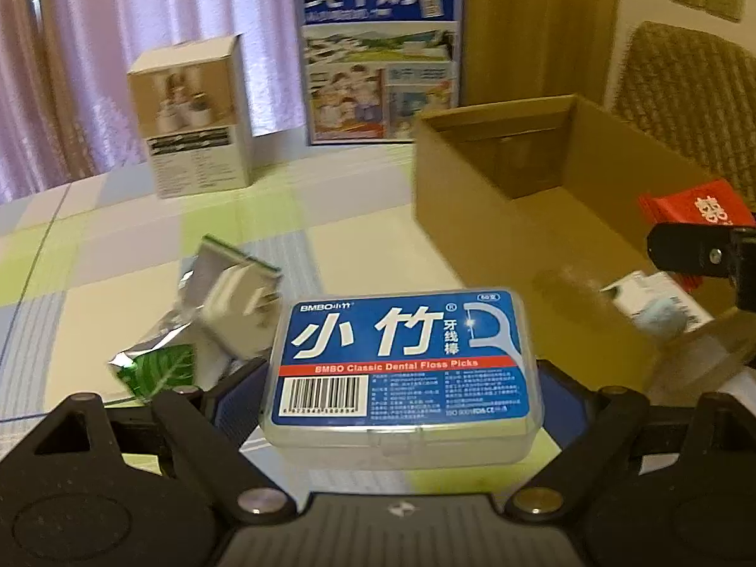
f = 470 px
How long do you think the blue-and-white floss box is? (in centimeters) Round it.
8cm
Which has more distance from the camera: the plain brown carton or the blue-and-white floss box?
The plain brown carton
